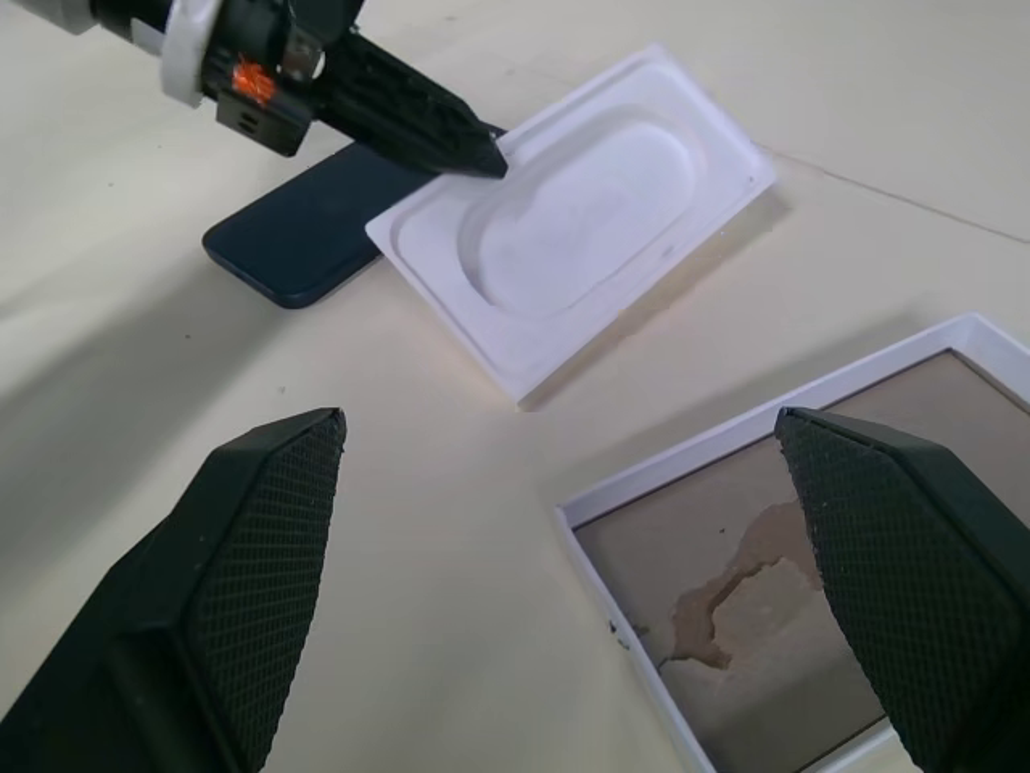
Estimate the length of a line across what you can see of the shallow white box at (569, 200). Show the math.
Physical size ≈ 8.5 cm
Edges: (511, 132), (646, 290)
Size in pixels = √((646 - 511)² + (290 - 132)²) = 208 px
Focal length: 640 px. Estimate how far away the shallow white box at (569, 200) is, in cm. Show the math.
Distance = focal length × physical size / size in pixels = 640 × 8.5 / 208 = 26.2 cm
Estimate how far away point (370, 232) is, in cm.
24.5
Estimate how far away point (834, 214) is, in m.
0.27
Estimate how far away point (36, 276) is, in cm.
31.4
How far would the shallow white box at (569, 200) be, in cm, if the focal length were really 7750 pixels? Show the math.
Distance = focal length × physical size / size in pixels = 7750 × 8.5 / 208 = 316.7 cm
